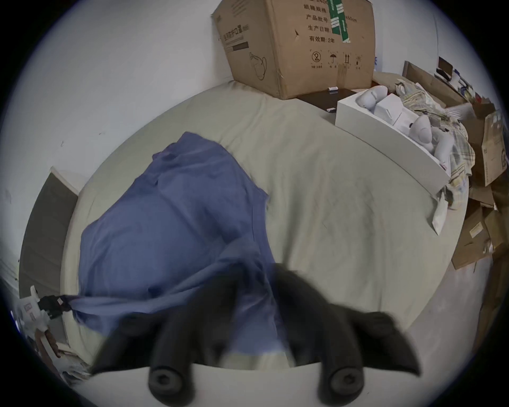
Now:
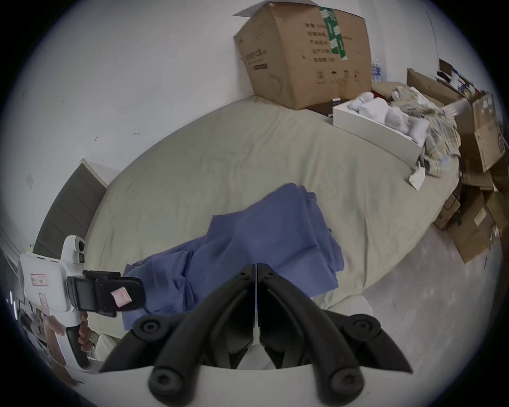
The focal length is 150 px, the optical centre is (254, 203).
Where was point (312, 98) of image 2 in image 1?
[304, 85]
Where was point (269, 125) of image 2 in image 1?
[248, 120]
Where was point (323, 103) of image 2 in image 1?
[317, 92]
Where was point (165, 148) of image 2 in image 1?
[128, 150]
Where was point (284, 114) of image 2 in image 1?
[268, 105]
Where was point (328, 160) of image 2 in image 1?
[334, 187]
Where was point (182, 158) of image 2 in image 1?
[140, 169]
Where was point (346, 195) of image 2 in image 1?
[359, 255]
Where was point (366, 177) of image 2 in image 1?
[386, 220]
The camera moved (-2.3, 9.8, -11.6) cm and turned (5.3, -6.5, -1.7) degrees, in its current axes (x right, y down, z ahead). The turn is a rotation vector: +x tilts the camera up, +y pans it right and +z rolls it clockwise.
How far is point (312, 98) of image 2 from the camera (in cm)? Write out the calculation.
Match in image 1: (304, 85)
Lens distortion: too large to triangulate
Depth by eye ≈ 51.6 cm
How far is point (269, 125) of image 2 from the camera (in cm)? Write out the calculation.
Match in image 1: (248, 120)
Lens distortion: too large to triangulate
Depth by eye ≈ 49.5 cm
